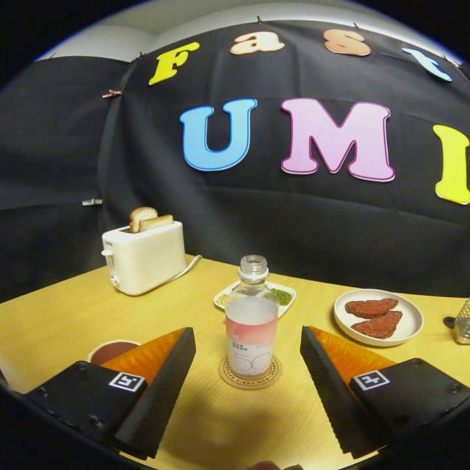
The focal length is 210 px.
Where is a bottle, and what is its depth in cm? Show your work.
Location: (251, 320)
Edges: (224, 316), (278, 316)
Size in pixels = 278 - 224 = 54 px
True size ≈ 5.3 cm
Depth = focal length * true size / size in pixels = 210 * 5.3 / 54 = 20.6 cm
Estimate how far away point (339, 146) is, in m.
0.516
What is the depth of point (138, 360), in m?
0.090
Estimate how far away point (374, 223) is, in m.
0.537
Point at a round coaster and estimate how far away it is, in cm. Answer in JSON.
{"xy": [251, 382], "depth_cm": 22.1}
